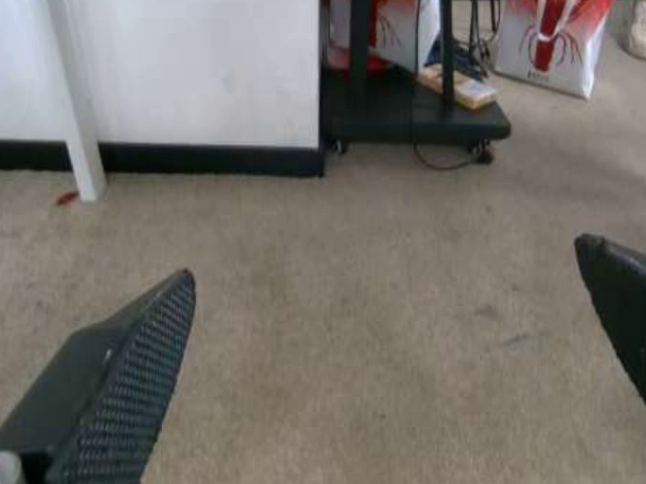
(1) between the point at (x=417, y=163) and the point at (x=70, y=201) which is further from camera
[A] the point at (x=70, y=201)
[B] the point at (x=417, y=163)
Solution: [B]
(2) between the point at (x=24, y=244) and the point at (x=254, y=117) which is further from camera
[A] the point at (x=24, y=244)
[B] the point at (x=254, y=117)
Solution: [B]
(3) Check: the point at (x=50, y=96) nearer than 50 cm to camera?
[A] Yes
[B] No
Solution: [B]
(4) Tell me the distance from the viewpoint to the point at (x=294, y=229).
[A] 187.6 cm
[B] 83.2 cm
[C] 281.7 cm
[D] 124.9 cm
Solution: [B]
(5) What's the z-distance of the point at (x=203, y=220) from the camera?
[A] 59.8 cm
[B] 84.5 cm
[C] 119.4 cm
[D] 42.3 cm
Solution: [B]
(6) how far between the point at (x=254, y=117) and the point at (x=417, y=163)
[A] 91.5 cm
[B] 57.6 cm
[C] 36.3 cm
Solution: [C]
